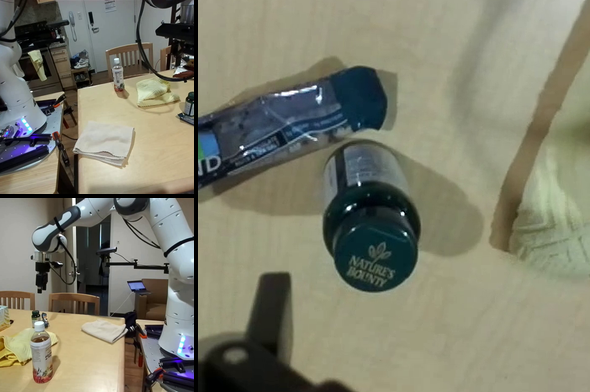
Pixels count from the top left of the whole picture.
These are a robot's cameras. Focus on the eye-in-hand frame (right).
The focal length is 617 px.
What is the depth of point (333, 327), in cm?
43.3
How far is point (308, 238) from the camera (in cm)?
40.2
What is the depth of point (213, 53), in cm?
34.9
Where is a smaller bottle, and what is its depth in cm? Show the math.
Location: (376, 220)
Opposite edges: (322, 216), (419, 216)
Apparent size = 419 - 322 = 97 px
Physical size ~ 4.7 cm
Depth = focal length * physical size / apparent size = 617 * 4.7 / 97 = 29.9 cm
